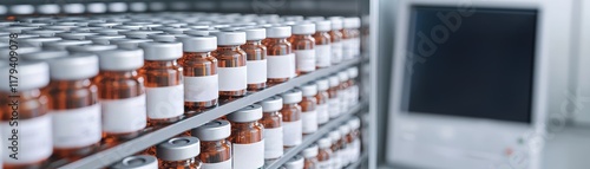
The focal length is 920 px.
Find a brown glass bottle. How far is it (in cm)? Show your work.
Position in the image: (163, 82)
Opposite edges: (161, 43), (164, 124)
Apparent span = sqrt((164 - 161)^2 + (124 - 43)^2) = 81 px
Physical span ≈ 4.1 cm
Distance = focal length * physical span / apparent span = 920 * 4.1 / 81 = 46.6 cm
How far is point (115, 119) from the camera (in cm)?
42.9
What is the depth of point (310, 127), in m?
0.688
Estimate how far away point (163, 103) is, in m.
0.463
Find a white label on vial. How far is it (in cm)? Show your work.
Position in the image: (76, 127)
Opposite edges: (52, 132), (99, 119)
Apparent span = sqrt((99 - 52)^2 + (132 - 119)^2) = 49 px
Physical span ≈ 2.1 cm
Distance = focal length * physical span / apparent span = 920 * 2.1 / 49 = 39.4 cm
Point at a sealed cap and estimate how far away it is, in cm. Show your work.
Position in the image: (73, 66)
Opposite edges: (50, 70), (97, 64)
Apparent span = sqrt((97 - 50)^2 + (70 - 64)^2) = 47 px
Physical span ≈ 2.1 cm
Distance = focal length * physical span / apparent span = 920 * 2.1 / 47 = 41.1 cm
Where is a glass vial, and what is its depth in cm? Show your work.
Position in the image: (74, 105)
Opposite edges: (73, 54), (74, 158)
Apparent span = sqrt((74 - 73)^2 + (158 - 54)^2) = 104 px
Physical span ≈ 4.5 cm
Distance = focal length * physical span / apparent span = 920 * 4.5 / 104 = 39.8 cm
